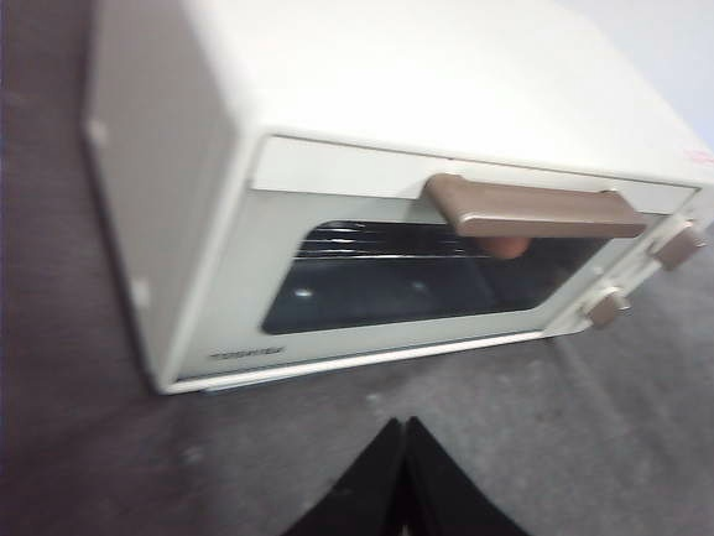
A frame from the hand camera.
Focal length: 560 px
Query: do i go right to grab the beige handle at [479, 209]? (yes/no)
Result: yes
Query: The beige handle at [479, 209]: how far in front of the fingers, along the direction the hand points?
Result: ~12.5cm
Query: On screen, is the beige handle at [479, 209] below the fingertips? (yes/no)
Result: no
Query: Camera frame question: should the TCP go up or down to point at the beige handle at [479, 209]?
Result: up
